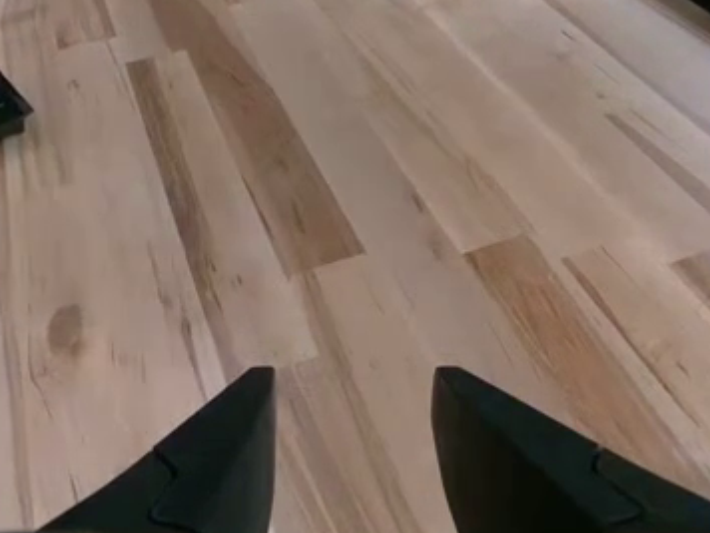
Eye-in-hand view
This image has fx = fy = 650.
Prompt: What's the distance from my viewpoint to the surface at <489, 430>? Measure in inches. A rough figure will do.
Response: 3 inches

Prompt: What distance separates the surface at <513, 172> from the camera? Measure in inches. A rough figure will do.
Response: 15 inches

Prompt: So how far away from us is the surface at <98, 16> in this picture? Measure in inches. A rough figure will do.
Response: 19 inches

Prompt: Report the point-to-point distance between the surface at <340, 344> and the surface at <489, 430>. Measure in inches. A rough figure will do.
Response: 9 inches

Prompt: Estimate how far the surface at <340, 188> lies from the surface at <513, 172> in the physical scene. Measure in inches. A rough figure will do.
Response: 4 inches

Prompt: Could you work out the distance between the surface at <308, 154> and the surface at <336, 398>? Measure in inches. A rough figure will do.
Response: 6 inches

